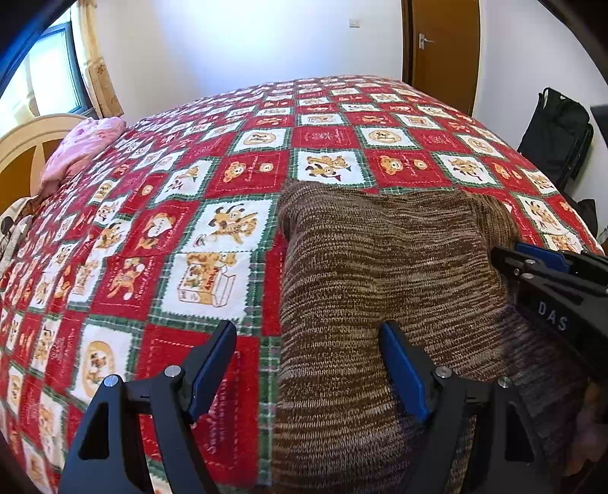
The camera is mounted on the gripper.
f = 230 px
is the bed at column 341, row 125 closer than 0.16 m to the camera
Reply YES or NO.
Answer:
NO.
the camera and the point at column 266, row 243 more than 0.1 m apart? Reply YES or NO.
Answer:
YES.
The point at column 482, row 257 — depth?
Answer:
0.122 m.
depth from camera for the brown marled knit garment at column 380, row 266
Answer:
0.116 m.
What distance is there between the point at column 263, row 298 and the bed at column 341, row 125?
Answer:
0.332 m.
